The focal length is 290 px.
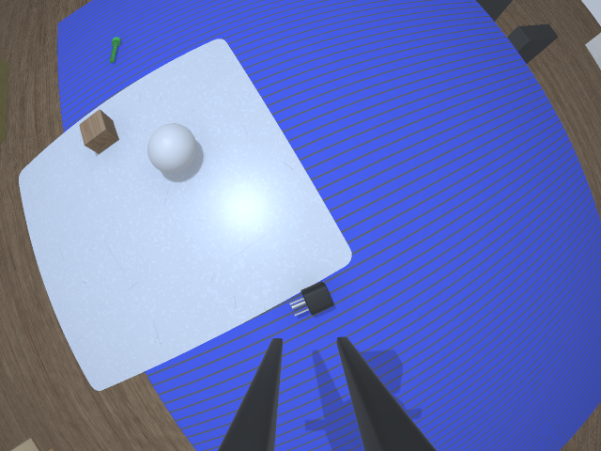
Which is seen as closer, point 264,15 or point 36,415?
point 264,15

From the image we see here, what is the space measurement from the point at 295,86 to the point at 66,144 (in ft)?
1.116

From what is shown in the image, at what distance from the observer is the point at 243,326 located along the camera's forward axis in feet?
1.020

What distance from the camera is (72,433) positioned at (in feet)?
3.021

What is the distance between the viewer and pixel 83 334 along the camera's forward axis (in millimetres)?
295

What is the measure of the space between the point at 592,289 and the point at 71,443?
2.114 metres

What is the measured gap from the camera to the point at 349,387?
0.359 ft

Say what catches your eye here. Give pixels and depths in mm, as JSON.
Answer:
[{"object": "cube", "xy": [99, 132], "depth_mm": 290}, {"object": "charger", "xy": [314, 299], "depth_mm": 288}, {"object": "bolt", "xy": [115, 47], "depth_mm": 332}, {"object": "ball", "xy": [172, 147], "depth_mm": 275}]

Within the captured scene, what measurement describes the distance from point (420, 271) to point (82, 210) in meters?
0.437

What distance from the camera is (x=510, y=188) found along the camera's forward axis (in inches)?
13.75

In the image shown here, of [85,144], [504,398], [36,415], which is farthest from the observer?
[36,415]

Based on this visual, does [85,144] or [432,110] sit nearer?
[85,144]

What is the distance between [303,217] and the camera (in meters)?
0.328

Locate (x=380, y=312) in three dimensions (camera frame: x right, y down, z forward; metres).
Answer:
(0.093, 0.100, 0.321)

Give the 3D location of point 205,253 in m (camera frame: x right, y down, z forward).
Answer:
(-0.107, 0.031, 0.317)

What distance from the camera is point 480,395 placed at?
0.314 meters

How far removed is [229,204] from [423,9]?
456 millimetres

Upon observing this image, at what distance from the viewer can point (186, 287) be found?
312mm
